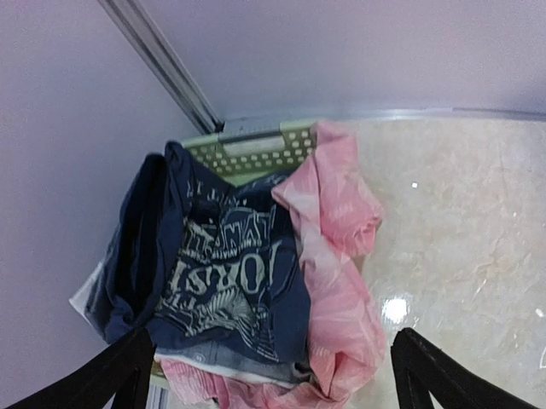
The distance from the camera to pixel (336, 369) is 18.5 cm.
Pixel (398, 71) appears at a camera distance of 33.6 cm.
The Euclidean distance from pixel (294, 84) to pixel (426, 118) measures 19.8 cm.
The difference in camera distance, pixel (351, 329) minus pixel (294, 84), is -21.7 cm.
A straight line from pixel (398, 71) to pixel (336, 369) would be 35.5 cm long.
